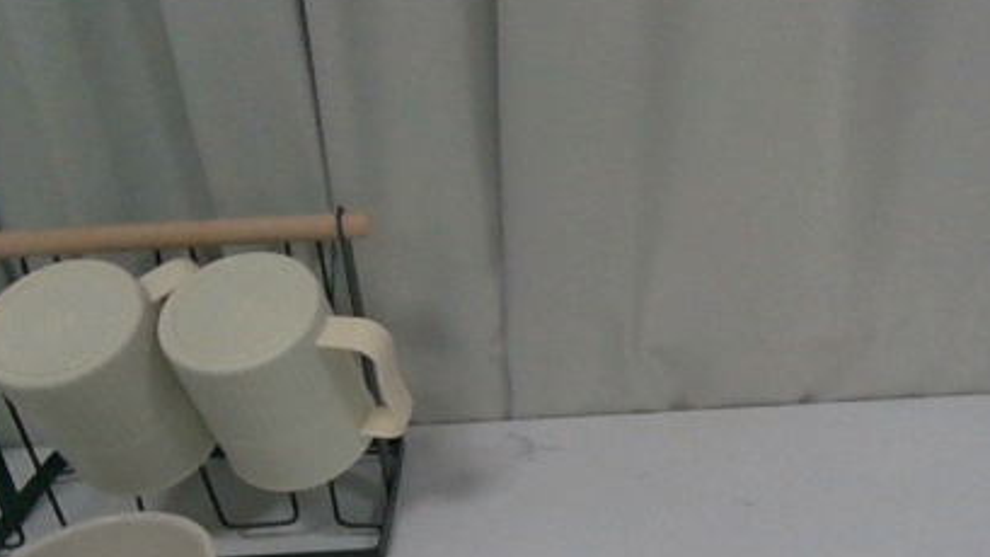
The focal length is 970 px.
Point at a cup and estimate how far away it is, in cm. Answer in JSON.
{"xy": [255, 342], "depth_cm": 42.2}
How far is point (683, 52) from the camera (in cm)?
50.3
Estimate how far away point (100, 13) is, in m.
0.476
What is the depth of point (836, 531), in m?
0.544
